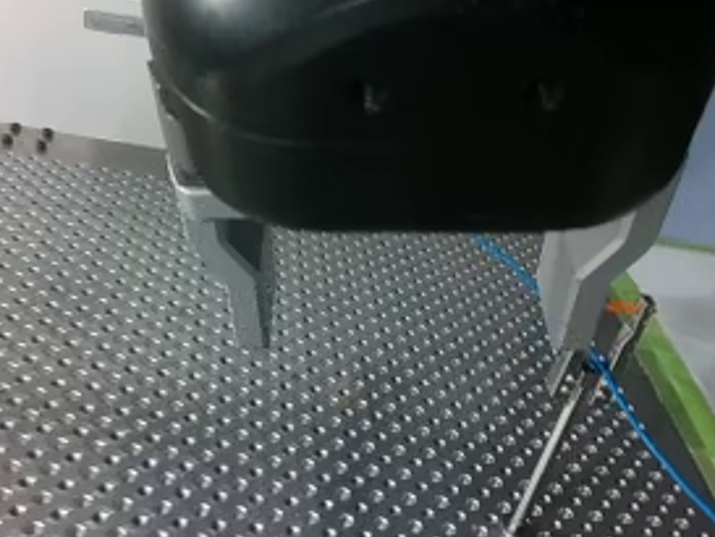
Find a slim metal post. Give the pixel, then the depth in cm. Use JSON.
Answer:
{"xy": [559, 433], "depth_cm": 41.7}

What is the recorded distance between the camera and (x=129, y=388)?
19.37 inches

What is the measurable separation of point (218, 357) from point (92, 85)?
777mm

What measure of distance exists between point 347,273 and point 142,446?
10.39 inches

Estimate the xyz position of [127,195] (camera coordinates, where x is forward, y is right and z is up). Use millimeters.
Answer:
(700, -202, 64)

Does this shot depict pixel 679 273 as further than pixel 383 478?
Yes

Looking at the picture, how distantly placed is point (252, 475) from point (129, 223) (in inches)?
11.27

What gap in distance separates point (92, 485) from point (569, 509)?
28.1cm

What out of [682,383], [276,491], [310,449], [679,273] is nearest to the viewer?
[276,491]

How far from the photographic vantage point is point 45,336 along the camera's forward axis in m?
0.515

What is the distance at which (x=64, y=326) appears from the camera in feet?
1.731

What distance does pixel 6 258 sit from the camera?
57.9cm

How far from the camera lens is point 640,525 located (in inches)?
19.27

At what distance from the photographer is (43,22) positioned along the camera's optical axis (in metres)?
1.131

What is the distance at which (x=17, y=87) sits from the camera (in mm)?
1163

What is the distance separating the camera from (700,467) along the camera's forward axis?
1.815 feet

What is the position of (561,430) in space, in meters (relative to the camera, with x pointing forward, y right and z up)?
(0.416, 0.107, -0.085)

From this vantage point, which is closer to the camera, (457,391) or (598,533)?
(598,533)
